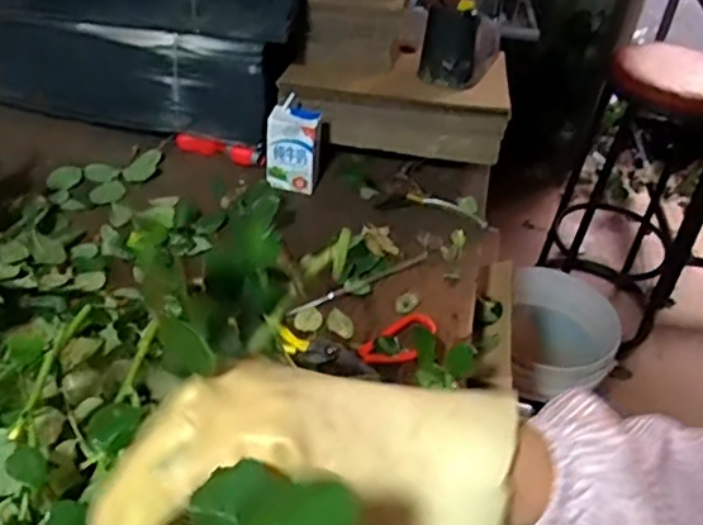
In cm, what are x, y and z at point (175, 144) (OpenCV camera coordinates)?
(-25.6, -17.1, 105.5)

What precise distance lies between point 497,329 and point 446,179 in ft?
0.782

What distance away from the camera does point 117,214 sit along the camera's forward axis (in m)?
0.944

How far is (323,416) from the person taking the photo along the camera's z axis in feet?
1.085

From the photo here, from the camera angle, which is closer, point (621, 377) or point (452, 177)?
point (452, 177)

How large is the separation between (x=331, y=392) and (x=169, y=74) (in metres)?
0.744

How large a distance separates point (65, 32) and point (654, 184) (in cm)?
195.9

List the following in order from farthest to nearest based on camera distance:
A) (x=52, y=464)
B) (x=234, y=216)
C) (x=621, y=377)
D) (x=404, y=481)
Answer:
(x=621, y=377) → (x=234, y=216) → (x=52, y=464) → (x=404, y=481)

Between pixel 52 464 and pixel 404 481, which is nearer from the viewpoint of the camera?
pixel 404 481

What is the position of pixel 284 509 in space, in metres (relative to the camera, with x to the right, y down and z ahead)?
(-0.024, 0.090, 0.264)

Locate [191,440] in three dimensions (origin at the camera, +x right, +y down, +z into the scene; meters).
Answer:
(-0.068, 0.076, 0.310)

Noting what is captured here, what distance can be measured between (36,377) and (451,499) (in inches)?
13.80

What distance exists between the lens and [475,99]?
3.312 ft

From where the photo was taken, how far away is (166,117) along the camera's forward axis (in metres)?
1.023

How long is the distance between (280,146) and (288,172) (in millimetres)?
41

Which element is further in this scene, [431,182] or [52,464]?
[431,182]

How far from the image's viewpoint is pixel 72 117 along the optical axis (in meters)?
1.079

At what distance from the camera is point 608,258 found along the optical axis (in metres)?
2.314

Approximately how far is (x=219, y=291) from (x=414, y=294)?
447 mm

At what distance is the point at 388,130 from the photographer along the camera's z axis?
1004 millimetres

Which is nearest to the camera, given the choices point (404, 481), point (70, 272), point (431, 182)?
point (404, 481)

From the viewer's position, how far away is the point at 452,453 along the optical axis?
342 millimetres

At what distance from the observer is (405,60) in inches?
43.60
